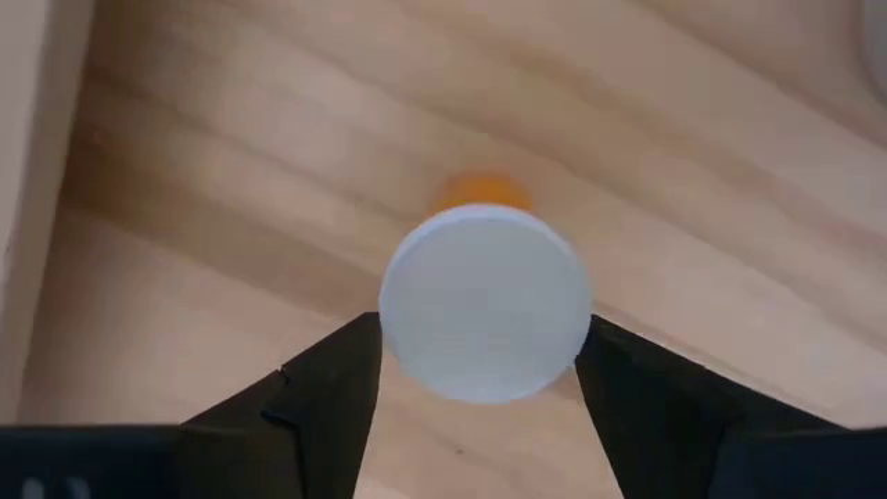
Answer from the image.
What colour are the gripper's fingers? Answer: Black
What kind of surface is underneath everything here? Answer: It is a light wooden surface with visible grain.
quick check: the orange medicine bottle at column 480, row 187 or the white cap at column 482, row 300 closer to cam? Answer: white cap
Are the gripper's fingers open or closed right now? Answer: The gripper is partly open, with its fingers on either side of a round object.
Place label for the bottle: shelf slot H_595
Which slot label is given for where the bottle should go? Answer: The bottle should go in shelf slot H_595.
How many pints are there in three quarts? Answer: Six pints
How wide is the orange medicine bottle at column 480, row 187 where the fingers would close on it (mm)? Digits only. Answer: 45
